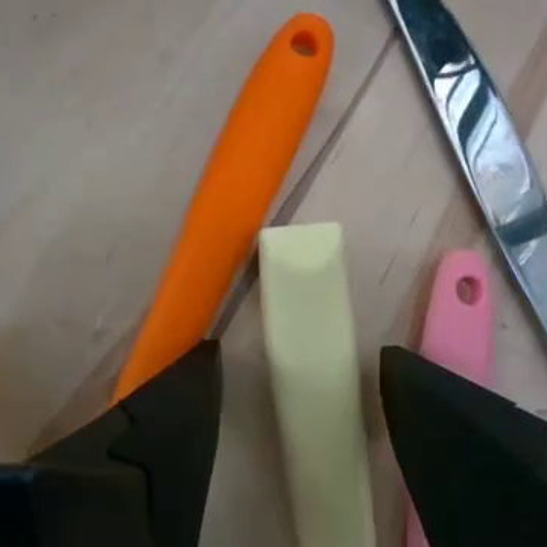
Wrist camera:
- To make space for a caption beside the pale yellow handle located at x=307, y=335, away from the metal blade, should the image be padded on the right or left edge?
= left
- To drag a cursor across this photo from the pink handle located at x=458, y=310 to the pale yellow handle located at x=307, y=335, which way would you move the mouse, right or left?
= left
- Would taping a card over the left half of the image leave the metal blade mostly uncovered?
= yes
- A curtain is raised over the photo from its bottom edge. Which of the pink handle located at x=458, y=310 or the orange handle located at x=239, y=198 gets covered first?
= the pink handle
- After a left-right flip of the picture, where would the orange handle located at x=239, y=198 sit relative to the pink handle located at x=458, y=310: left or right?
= right
